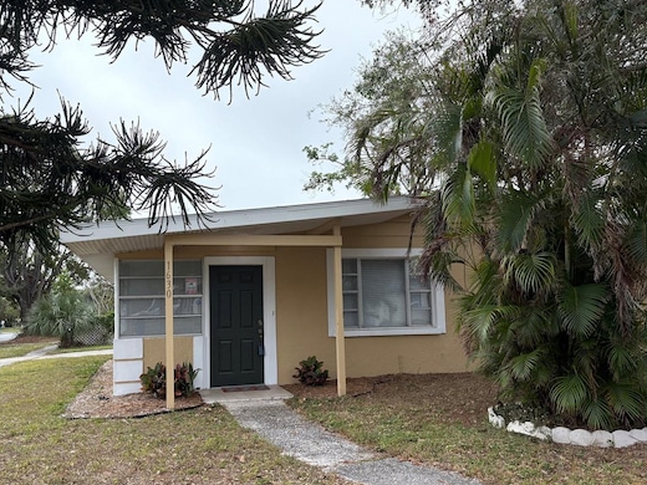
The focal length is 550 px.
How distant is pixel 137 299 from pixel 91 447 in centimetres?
321

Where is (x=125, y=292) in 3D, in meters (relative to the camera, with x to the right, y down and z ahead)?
(-3.06, 0.78, 8.32)

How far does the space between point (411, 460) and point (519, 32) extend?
167 inches

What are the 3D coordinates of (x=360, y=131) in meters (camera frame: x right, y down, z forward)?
(0.53, -1.64, 8.18)

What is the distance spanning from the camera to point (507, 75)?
554cm

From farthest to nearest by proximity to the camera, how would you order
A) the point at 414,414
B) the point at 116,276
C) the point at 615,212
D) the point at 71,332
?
1. the point at 71,332
2. the point at 116,276
3. the point at 414,414
4. the point at 615,212

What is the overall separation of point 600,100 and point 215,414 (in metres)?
5.56

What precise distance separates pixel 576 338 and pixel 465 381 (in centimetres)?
348

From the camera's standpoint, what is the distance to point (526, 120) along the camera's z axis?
15.5 feet

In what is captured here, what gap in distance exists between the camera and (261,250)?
29.6 ft

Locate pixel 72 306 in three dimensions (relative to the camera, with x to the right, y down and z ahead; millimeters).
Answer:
(-9934, 2540, 21247)

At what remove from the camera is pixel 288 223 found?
769cm

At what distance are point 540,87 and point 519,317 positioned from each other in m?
2.26

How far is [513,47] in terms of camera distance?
559 cm

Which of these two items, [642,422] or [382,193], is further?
[382,193]

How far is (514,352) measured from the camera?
589 centimetres

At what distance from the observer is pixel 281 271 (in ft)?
29.9

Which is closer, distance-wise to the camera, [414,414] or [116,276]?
[414,414]

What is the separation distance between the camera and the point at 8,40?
300cm

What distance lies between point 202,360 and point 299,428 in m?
2.87

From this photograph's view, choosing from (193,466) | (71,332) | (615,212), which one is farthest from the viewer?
(71,332)

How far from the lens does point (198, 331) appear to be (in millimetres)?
8622

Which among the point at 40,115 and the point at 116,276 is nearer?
the point at 40,115
